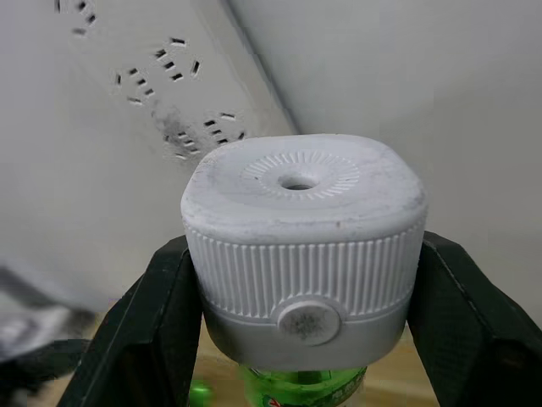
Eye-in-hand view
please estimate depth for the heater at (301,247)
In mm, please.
62 millimeters

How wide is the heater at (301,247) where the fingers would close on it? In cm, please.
4.9 centimeters

